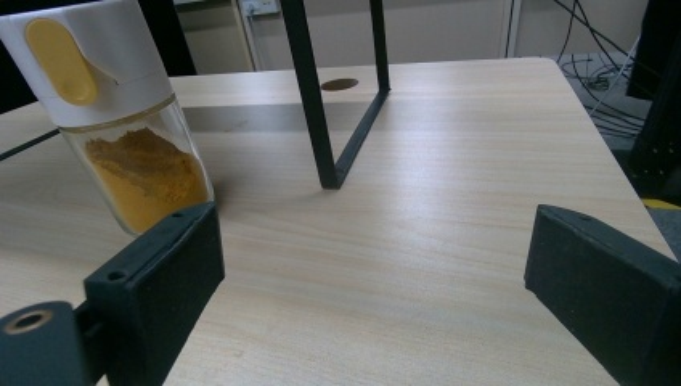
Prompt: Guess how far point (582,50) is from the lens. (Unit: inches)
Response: The depth is 47.1 in.

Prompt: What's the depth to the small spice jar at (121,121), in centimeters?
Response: 22.6 cm or so.

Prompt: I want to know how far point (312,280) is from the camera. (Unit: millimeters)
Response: About 218 mm from the camera.

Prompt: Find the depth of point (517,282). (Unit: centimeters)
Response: The camera is 19.8 cm from point (517,282).

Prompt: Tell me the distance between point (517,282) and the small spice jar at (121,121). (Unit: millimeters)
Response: Close to 264 mm.

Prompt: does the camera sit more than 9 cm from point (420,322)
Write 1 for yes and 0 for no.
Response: 1

